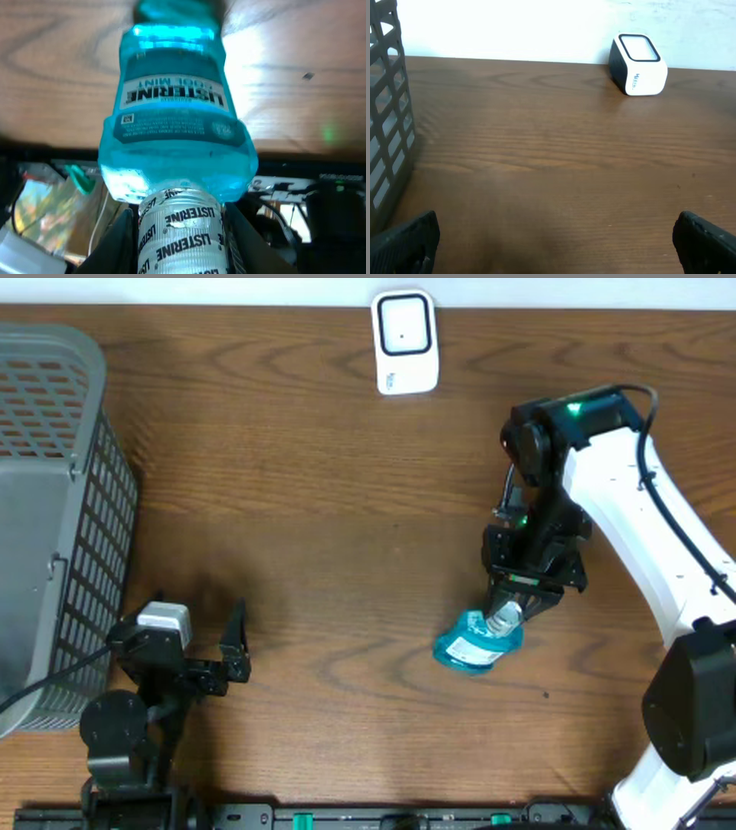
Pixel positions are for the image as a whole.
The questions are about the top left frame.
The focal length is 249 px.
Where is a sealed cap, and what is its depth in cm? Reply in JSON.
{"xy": [181, 227], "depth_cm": 7.2}
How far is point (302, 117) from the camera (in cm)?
25.2
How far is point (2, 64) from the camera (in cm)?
25.8
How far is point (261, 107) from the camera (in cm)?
24.9
